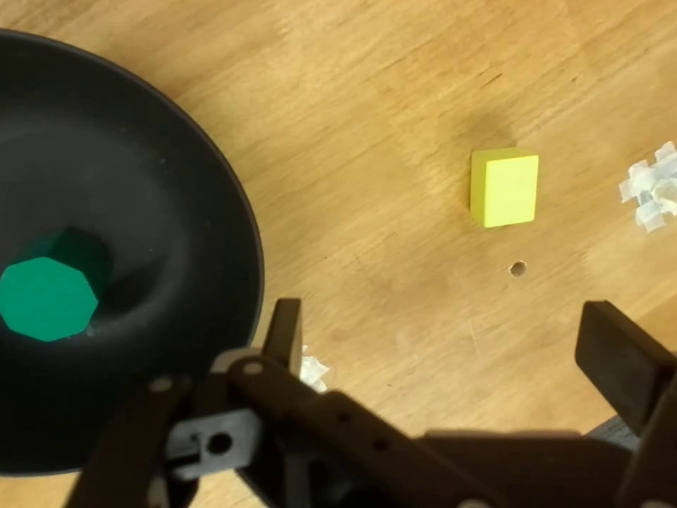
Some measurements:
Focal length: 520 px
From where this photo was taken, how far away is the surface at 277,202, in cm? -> 26.6 cm
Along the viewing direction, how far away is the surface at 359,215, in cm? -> 27.9 cm
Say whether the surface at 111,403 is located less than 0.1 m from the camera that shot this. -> no
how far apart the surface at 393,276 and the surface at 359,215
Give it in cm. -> 4.3 cm
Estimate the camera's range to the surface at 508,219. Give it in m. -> 0.267 m
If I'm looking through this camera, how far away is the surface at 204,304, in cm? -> 25.3 cm
